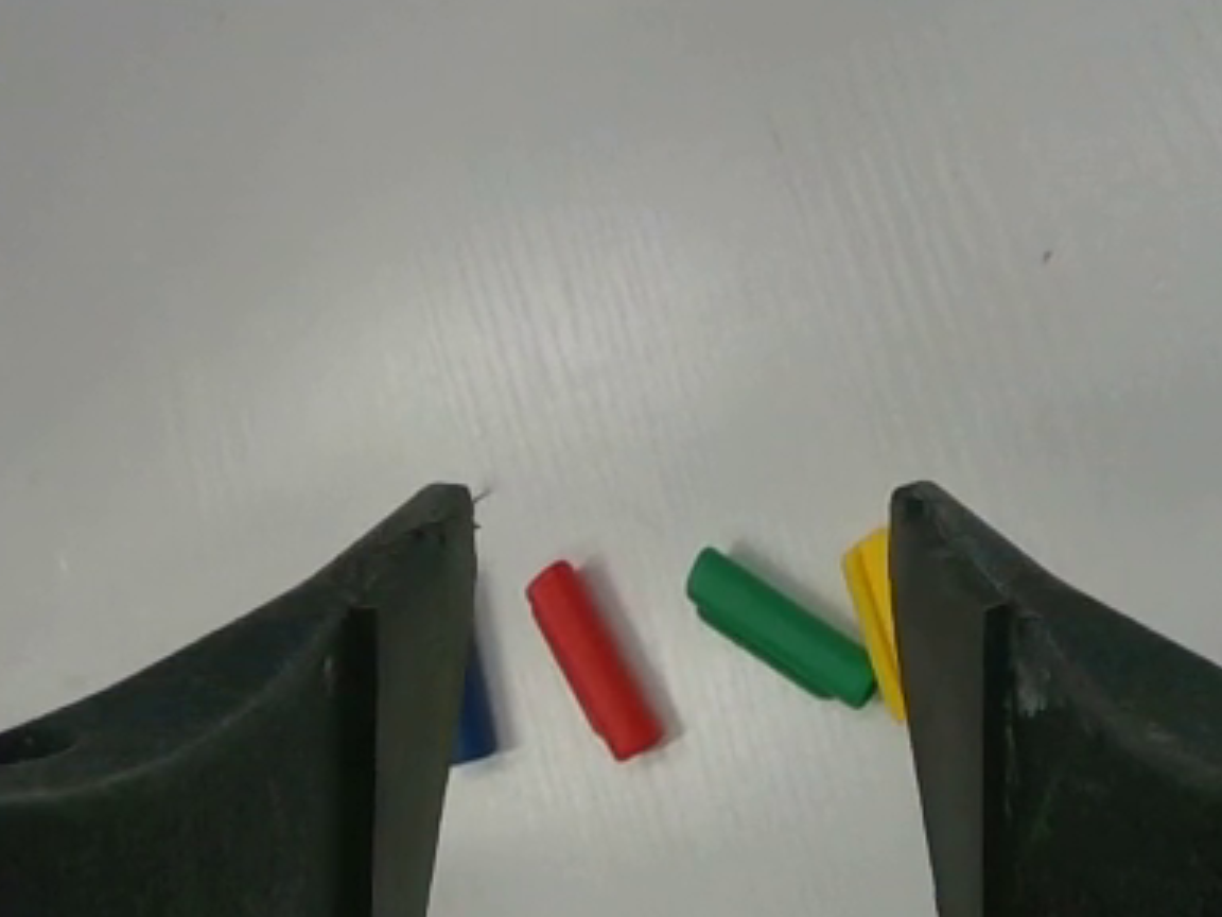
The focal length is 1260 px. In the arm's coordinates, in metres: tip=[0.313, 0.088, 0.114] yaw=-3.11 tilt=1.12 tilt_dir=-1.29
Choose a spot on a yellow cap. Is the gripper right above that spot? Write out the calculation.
Yellow cap: at (863, 555)
Where the gripper would land: (922, 538)
Offset right in the image ≈ -0.009 m
Offset up in the image ≈ -0.004 m
Image right, in the arm's axes = (cos(yaw), sin(yaw)) = (cos(-3.11), sin(-3.11)) = (-1.000, -0.032)
Image up, in the arm's axes = (-sin(yaw), cos(yaw)) = (0.032, -1.000)
Move = offset right * image right + offset up * image up = -0.009 * (-1.000, -0.032) + (-0.004) * (0.032, -1.000) = (0.009, 0.004) m
Target = tip + move = (0.313, 0.088) + (0.009, 0.004) = (0.322, 0.092) m
Distance to move = sqrt(0.009^2 + 0.004^2) = 0.010 m
Lined up (within 0.02 m)? 0.010 < 0.02, so yes
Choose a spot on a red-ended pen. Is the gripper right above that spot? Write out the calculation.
Red-ended pen: at (574, 625)
Where the gripper would land: (922, 538)
Offset right in the image ≈ -0.072 m
Offset up in the image ≈ -0.017 m
Image right, in the arm's axes = (cos(yaw), sin(yaw)) = (cos(-3.11), sin(-3.11)) = (-1.000, -0.032)
Image up, in the arm's axes = (-sin(yaw), cos(yaw)) = (0.032, -1.000)
Move = offset right * image right + offset up * image up = -0.072 * (-1.000, -0.032) + (-0.017) * (0.032, -1.000) = (0.071, 0.019) m
Target = tip + move = (0.313, 0.088) + (0.071, 0.019) = (0.384, 0.107) m
Distance to move = sqrt(0.071^2 + 0.019^2) = 0.073 m
Lined up (within 0.02 m)? 0.073 >= 0.02, so no
